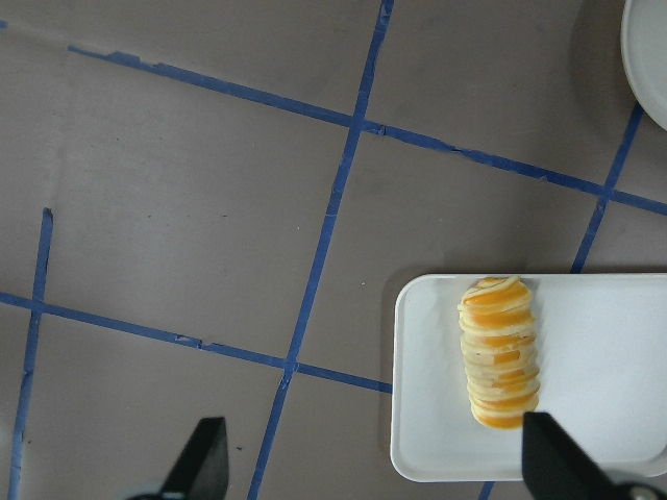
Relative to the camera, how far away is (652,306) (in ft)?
1.515

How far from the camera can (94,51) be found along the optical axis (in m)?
0.401

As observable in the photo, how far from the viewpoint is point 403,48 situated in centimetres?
40.6

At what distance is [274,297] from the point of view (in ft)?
1.485

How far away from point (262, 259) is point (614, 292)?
13.10 inches

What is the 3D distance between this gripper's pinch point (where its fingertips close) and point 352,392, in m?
0.327

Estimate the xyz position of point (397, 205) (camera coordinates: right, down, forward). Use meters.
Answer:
(0.056, -0.040, 0.436)

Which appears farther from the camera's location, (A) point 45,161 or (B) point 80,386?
(B) point 80,386

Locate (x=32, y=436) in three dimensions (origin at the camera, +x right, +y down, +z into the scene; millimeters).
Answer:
(-302, 187, 480)

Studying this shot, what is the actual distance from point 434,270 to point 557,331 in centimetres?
13.6

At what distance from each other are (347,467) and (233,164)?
322 millimetres

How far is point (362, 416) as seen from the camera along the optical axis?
0.482 m

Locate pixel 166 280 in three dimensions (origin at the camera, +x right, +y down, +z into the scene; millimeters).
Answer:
(-156, 28, 447)

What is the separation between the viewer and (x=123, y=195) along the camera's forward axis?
42.8cm

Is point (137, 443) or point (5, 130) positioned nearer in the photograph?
point (5, 130)

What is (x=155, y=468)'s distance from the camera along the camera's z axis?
0.491 m

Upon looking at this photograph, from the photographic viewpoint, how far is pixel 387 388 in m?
0.475

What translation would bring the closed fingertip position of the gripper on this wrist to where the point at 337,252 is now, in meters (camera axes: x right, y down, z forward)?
(-0.010, -0.055, 0.284)

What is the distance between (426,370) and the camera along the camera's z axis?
0.470 metres

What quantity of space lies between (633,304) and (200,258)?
1.344 ft

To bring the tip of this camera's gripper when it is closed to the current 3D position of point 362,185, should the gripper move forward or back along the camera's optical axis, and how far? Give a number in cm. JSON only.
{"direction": "forward", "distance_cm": 27.1}

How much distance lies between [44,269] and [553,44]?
49.1 cm

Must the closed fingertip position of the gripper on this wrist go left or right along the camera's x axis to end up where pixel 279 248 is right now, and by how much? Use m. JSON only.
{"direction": "left", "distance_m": 0.063}

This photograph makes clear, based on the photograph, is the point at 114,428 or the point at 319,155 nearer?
the point at 319,155

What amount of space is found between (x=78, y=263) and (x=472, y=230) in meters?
0.360
